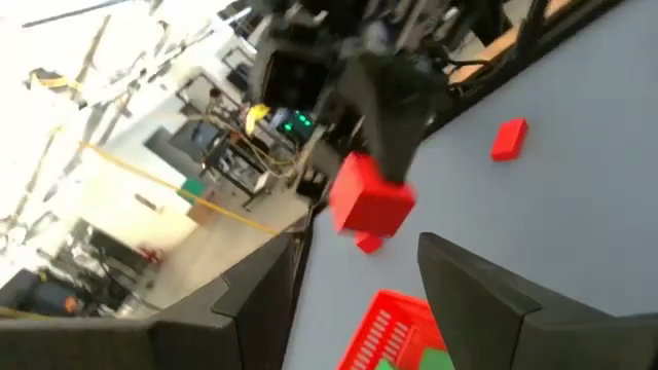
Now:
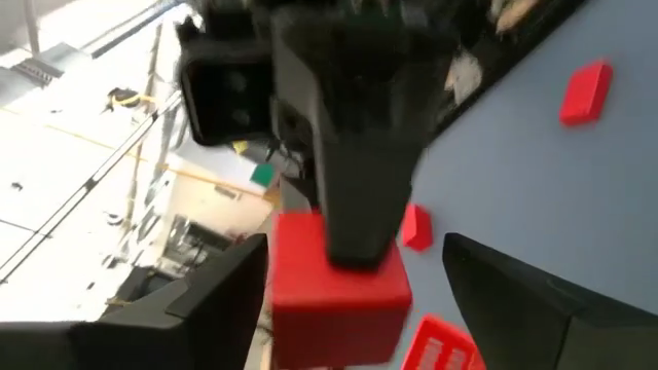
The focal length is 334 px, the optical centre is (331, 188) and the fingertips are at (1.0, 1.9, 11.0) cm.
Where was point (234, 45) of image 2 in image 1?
[307, 50]
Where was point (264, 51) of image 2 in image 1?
[324, 59]
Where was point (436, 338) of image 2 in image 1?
[386, 311]
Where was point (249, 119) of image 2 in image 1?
[297, 97]
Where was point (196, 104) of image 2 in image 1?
[269, 79]
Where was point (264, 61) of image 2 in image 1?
[322, 64]
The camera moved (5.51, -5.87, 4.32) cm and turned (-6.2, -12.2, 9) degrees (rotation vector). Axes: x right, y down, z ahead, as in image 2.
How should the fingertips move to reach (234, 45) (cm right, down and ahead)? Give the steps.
Same point in image 1: (307, 50)
Lens distortion: small
Without the rotation = (307, 50) rotated by (6.2, 12.2, -9) degrees = (353, 6)
Disparity in x = 353 - 234 = 119 px
Pixels from centre = 353 - 331 = 22 px
Depth = (focal length * move right - pixels from centre * move ahead) / disparity = (334 * 5.51 - 22 * 4.32) / 119 = (1840.34 - 95.04) / 119 = 1745.3 / 119 = 14.7 cm
Right of the camera = (x - centre x) * depth / focal length = (234 - 331) * 14.7 / 334 = -4.3 cm
Down from the camera = (y - centre y) * depth / focal length = (45 - 188) * 14.7 / 334 = -6.3 cm
From the fingertips = (right, down, depth) - fingertips = (-4.3, -6.3, 14.7) - (1.0, 1.9, 11.0) = (-5.3, -8.2, 3.7) cm
Between the fingers? no
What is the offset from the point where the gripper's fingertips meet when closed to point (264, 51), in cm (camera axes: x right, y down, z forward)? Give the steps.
Same point in image 1: (324, 59)
Lens distortion: small
Without the rotation = (324, 59) rotated by (6.2, 12.2, -9) degrees = (373, 11)
Disparity in x = 373 - 264 = 109 px
Pixels from centre = 373 - 331 = 42 px
Depth = (focal length * move right - pixels from centre * move ahead) / disparity = (334 * 5.51 - 42 * 4.32) / 109 = (1840.34 - 181.44) / 109 = 1658.9 / 109 = 15.2 cm
Right of the camera = (x - centre x) * depth / focal length = (264 - 331) * 15.2 / 334 = -3.0 cm
Down from the camera = (y - centre y) * depth / focal length = (51 - 188) * 15.2 / 334 = -6.2 cm
From the fingertips = (right, down, depth) - fingertips = (-3.0, -6.2, 15.2) - (1.0, 1.9, 11.0) = (-4.0, -8.1, 4.2) cm
Between the fingers? no
